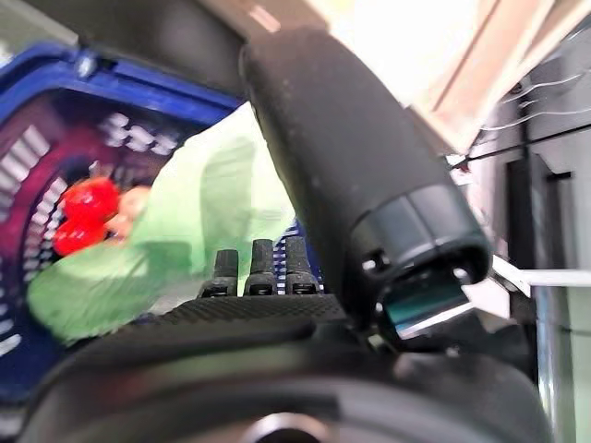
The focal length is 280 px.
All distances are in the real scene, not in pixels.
Going straight from the spot at pixel (61, 81) to the spot at pixel (96, 235) covers 0.240 m.
The range from the camera to the spot at pixel (61, 81) is 0.224 m.
Measured from the camera, the spot at pixel (104, 229) is 0.407 m away.
The distance between the lens and the spot at pixel (86, 218) is 0.381 m.
The vector from the spot at pixel (104, 229) to the spot at pixel (131, 187) has a length of 0.071 m.
In this image, the depth of the spot at pixel (135, 178) is roughly 0.395 m.
The camera sees the spot at pixel (96, 235) at a depth of 0.399 m.
The range from the camera to the spot at pixel (131, 187) is 0.413 m.
